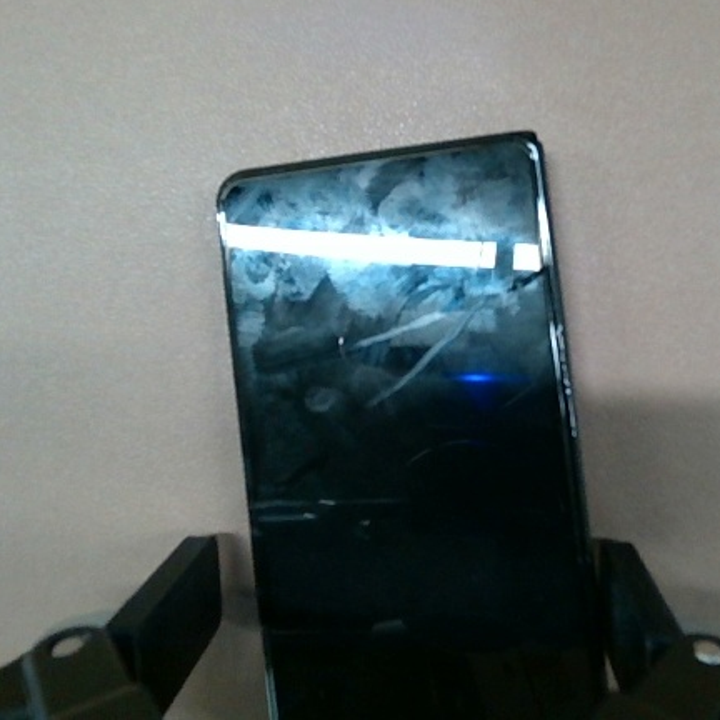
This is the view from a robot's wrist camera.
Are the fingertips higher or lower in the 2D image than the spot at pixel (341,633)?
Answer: higher
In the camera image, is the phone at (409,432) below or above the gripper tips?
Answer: above
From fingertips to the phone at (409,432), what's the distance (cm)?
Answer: 4.5 cm
